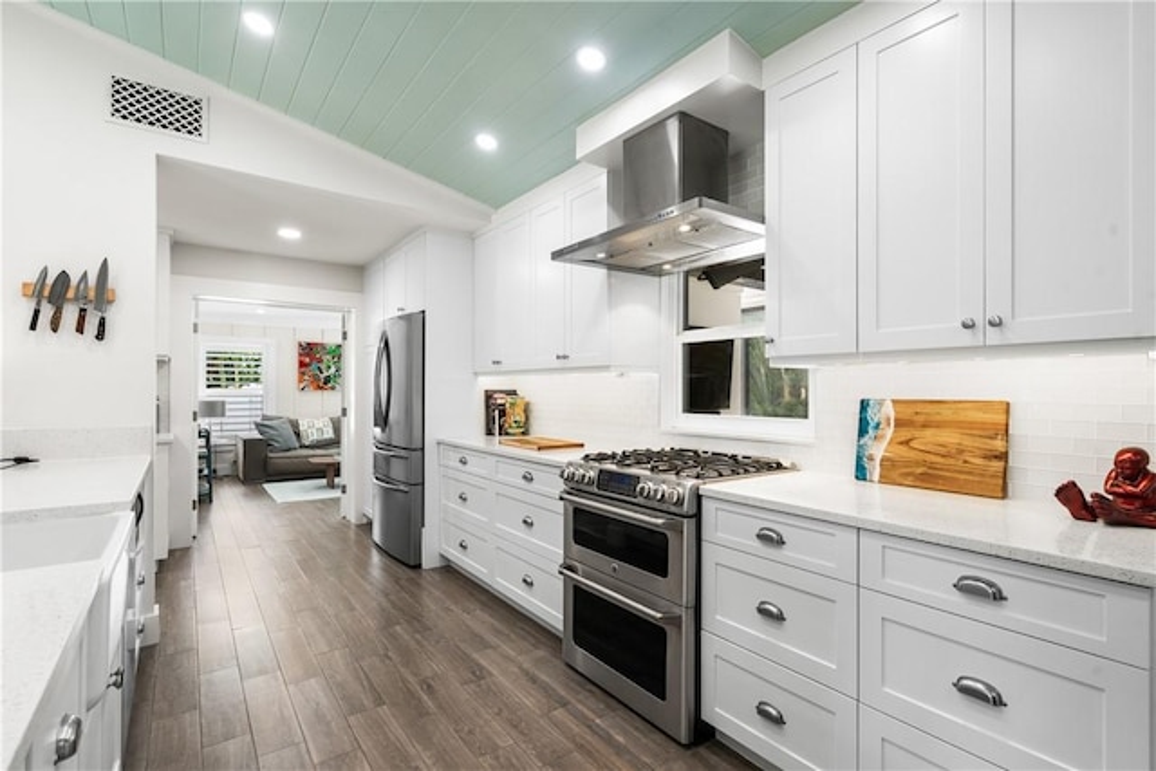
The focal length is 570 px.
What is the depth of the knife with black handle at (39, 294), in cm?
254.7
